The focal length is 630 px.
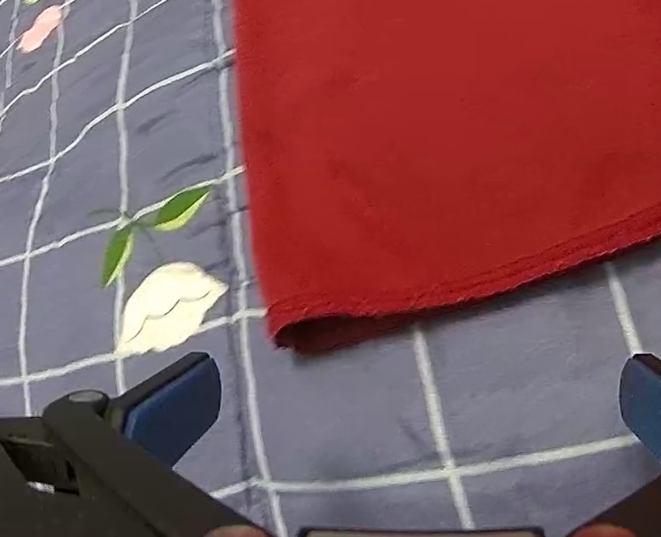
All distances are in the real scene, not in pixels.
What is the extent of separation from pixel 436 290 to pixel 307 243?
50 millimetres

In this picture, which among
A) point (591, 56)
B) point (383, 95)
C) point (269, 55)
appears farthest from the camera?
point (269, 55)

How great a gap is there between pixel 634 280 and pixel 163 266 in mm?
188

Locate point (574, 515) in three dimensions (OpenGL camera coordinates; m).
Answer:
(0.070, -0.075, -0.167)

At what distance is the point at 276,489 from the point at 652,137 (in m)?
0.173

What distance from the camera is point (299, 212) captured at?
0.741 ft

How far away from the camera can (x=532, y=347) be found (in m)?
0.185

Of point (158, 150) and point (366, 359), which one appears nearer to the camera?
point (366, 359)

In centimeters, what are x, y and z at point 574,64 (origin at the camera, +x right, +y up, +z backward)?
(8.1, 6.8, -19.3)

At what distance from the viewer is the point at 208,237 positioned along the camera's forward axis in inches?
10.26

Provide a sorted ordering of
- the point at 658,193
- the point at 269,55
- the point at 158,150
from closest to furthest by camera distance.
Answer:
the point at 658,193 → the point at 269,55 → the point at 158,150

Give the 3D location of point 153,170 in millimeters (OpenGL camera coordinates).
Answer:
(-85, 45, -288)

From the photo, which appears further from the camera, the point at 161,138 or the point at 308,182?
the point at 161,138

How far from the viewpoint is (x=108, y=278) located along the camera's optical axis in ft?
0.916

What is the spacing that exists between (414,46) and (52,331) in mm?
213

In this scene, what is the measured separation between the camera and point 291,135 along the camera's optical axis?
24.1cm

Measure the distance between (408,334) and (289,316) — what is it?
0.040 metres

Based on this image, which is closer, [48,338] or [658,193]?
[658,193]

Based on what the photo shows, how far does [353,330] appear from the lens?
0.215 m

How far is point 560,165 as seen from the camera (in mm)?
188

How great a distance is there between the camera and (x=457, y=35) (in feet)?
0.713

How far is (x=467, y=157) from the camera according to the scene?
0.669 feet
